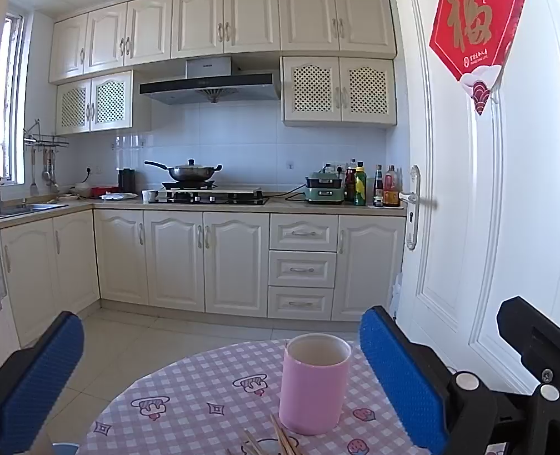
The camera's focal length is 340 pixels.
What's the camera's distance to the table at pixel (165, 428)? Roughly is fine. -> 0.4 meters
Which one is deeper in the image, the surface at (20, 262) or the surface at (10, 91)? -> the surface at (10, 91)
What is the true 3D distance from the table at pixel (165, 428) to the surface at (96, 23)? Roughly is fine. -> 2.7 meters
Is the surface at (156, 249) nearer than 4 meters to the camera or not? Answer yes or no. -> yes
